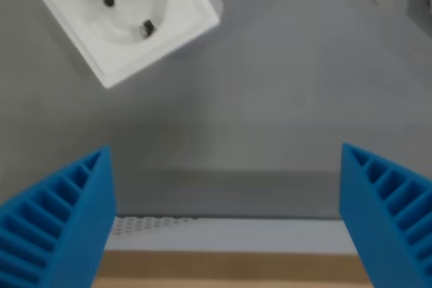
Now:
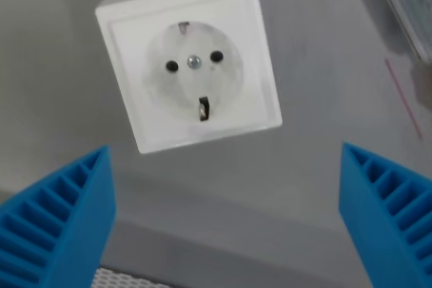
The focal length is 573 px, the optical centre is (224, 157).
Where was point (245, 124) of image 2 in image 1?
[185, 30]
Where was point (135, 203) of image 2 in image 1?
[135, 148]
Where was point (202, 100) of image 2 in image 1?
[145, 23]
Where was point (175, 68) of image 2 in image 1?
[112, 2]
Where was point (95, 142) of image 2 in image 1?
[80, 101]
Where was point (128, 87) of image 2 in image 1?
[72, 29]
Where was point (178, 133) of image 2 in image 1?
[129, 57]
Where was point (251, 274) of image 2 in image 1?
[262, 185]
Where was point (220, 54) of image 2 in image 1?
out of view
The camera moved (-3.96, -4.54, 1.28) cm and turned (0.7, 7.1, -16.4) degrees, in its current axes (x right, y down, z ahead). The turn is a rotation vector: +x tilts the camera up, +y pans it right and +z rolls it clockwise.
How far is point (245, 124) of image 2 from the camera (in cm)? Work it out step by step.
Same point in image 1: (185, 30)
Lens distortion: small
Corrected for the turn = (185, 30) rotated by (-0.7, -7.1, 16.4) degrees = (151, 20)
Parallax in y = 20 - 124 = -104 px
Pixels from centre = 20 - 157 = -137 px
Depth = (focal length × move down - pixels from centre × move ahead) / parallax = (573 × (-4.54) - (-137) × 1.28) / (-104) = (-2601.42 - (-175.36)) / (-104) = -2426.06 / (-104) = 23.3 cm
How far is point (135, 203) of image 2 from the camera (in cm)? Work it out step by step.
Same point in image 1: (135, 148)
Lens distortion: small
Corrected for the turn = (135, 148) rotated by (-0.7, -7.1, 16.4) degrees = (67, 119)
Parallax in y = 119 - 203 = -84 px
Pixels from centre = 119 - 157 = -38 px
Depth = (focal length × move down - pixels from centre × move ahead) / parallax = (573 × (-4.54) - (-38) × 1.28) / (-84) = (-2601.42 - (-48.64)) / (-84) = -2552.78 / (-84) = 30.4 cm
